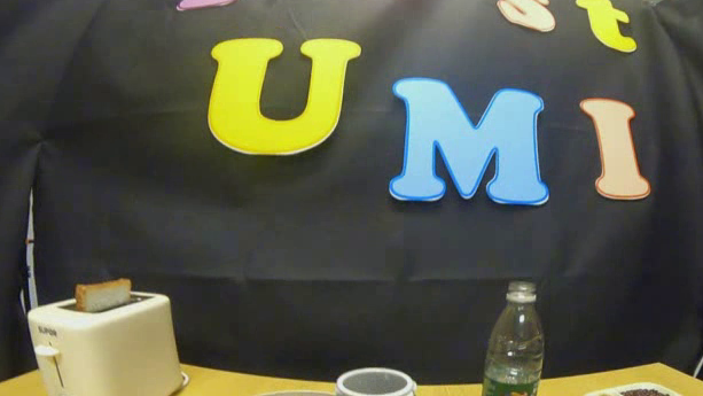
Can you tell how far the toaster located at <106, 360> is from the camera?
0.286 m.
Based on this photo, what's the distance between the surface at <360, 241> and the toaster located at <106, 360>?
0.505 m.
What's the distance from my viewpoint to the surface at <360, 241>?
0.703 m.
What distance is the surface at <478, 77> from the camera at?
0.792 m.
